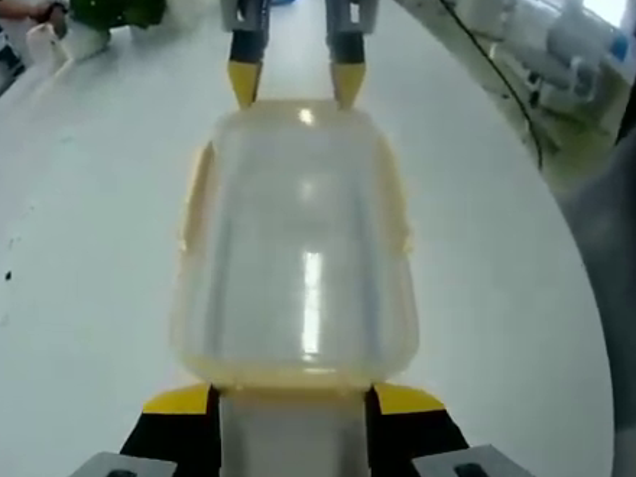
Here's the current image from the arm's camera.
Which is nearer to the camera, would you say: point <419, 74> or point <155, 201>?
point <155, 201>
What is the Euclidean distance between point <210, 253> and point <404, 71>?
361 millimeters
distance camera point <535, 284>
214 millimeters
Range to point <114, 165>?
266 millimeters
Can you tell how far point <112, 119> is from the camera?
313 millimeters
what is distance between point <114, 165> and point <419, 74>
408 millimeters
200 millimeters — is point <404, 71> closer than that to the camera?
no
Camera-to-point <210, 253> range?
208 millimeters
